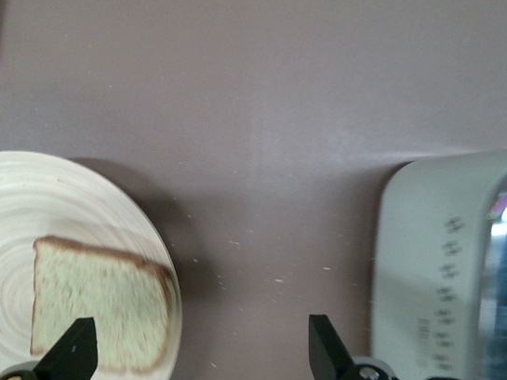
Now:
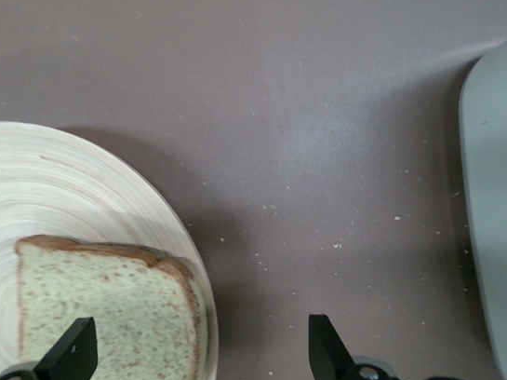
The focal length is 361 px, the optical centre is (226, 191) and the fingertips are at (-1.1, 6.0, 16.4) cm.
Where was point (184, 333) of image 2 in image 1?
[160, 317]
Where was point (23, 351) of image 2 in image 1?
[34, 324]
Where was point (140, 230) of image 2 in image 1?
[129, 240]
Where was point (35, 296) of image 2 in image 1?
[47, 282]
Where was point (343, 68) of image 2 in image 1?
[308, 150]
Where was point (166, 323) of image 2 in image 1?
[147, 309]
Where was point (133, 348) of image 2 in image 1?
[121, 325]
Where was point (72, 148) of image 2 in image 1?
[84, 177]
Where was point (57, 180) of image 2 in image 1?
[68, 198]
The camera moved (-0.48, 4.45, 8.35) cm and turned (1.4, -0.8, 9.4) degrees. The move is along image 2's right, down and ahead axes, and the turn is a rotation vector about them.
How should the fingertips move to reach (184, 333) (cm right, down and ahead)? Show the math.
Match in image 1: (160, 317)
Lens distortion: small
With the camera's turn undone = (160, 317) rotated by (-1.4, 0.8, -9.4) degrees = (187, 335)
Shift in x = 187 − 184 = 3 px, too small to triangulate
Estimated depth ≈ 23.1 cm
Right of the camera = (x − centre x) × depth / focal length = (184 − 226) × 23.1 / 361 = -2.7 cm
Down from the camera = (y − centre y) × depth / focal length = (333 − 191) × 23.1 / 361 = 9.1 cm
Offset = (right, down, depth) − fingertips = (-2.7, 9.1, 23.1) − (-1.1, 6.0, 16.4) = (-1.6, 3.1, 6.7) cm
Would the fingertips close on that exact spot? no
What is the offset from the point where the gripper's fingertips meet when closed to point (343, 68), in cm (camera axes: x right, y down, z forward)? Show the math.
Match in image 1: (308, 150)
Lens distortion: small
With the camera's turn undone = (308, 150) rotated by (-1.4, 0.8, -9.4) degrees = (306, 146)
Shift in y = 146 − 68 = 78 px
Pixels from centre = 146 − 191 = -45 px
Depth = (focal length × move down − pixels from centre × move ahead) / shift = (361 × 4.45 − (-45) × 8.35) / 78 = (1606.45 − (-375.75)) / 78 = 1982.2 / 78 = 25.4 cm
Right of the camera = (x − centre x) × depth / focal length = (343 − 226) × 25.4 / 361 = 8.2 cm
Down from the camera = (y − centre y) × depth / focal length = (68 − 191) × 25.4 / 361 = -8.7 cm
Offset = (right, down, depth) − fingertips = (8.2, -8.7, 25.4) − (-1.1, 6.0, 16.4) = (9.3, -14.7, 9.0) cm
Would the fingertips close on that exact spot? no
